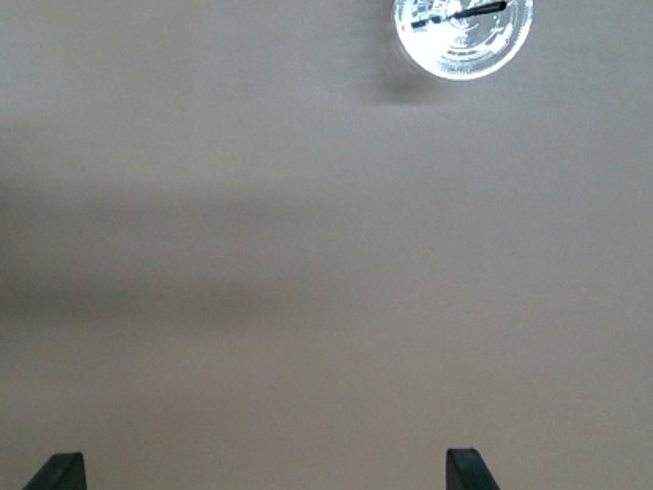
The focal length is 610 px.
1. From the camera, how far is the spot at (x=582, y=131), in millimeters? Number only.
586
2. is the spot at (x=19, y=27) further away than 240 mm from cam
yes
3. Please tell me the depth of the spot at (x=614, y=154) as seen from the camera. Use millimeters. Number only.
590
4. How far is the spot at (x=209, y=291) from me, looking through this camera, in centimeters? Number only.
62.0
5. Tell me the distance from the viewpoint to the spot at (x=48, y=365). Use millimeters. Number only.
637
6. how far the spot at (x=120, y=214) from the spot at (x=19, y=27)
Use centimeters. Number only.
20.0
